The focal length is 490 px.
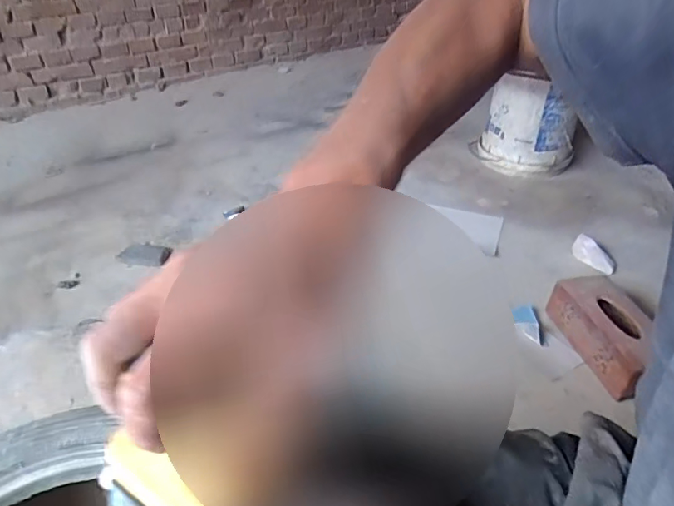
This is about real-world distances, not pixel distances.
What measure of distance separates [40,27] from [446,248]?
195.5cm

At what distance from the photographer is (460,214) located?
1426mm

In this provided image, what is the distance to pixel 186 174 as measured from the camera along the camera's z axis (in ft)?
5.793

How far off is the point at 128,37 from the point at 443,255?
1895mm

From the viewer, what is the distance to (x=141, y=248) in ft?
4.480

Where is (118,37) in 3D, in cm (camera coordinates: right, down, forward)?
(-100.8, -99.4, 225.3)

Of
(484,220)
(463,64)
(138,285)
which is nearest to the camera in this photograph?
(463,64)

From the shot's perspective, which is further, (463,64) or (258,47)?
(258,47)

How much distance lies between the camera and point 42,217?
1.515 m

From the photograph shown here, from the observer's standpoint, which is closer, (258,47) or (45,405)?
(45,405)

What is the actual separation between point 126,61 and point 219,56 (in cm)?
50.8

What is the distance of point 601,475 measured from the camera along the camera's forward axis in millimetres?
397

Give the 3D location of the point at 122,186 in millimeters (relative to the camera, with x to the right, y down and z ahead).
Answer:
(-739, -228, 1685)

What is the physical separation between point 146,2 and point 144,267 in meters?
1.590

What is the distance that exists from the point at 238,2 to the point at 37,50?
38.79 inches

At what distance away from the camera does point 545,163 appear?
164.4cm

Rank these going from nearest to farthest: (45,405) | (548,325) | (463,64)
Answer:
(463,64)
(45,405)
(548,325)

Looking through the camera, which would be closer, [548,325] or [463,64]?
[463,64]

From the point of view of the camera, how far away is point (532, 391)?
968 mm

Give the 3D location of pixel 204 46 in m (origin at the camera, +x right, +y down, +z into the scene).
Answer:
(-0.699, -1.085, 2.568)

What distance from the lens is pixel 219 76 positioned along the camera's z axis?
258.1 cm

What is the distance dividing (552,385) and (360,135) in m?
0.858

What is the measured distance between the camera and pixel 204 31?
8.319 ft
